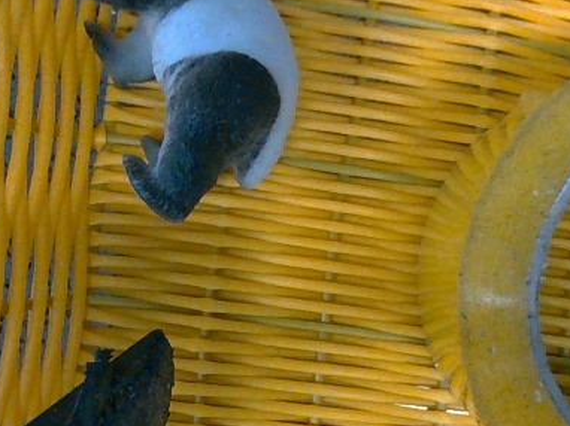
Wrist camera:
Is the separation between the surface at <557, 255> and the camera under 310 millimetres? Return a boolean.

True

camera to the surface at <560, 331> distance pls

160 millimetres.

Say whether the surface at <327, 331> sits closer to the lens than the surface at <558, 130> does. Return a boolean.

False

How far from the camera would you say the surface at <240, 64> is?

129 millimetres.

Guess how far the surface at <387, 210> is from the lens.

163 millimetres.

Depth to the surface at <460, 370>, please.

117 millimetres.

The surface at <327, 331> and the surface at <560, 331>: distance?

66 millimetres.

